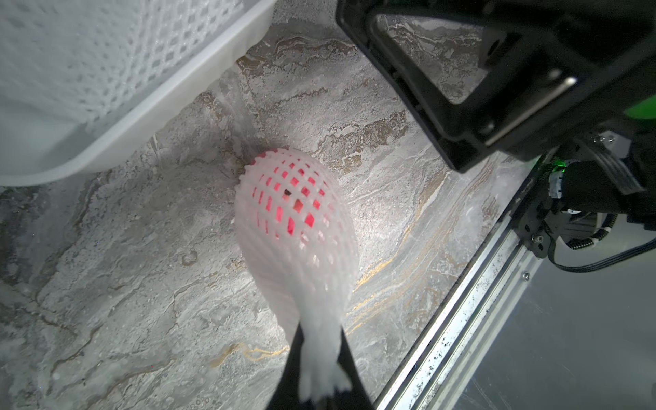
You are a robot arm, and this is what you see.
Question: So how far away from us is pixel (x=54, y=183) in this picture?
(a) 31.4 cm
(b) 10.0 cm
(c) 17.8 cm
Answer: (c) 17.8 cm

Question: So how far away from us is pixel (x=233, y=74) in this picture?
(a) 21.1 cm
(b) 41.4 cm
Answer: (a) 21.1 cm

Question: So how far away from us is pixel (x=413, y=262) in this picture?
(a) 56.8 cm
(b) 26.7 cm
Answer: (b) 26.7 cm

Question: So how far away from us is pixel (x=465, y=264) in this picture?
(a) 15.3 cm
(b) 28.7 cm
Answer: (b) 28.7 cm

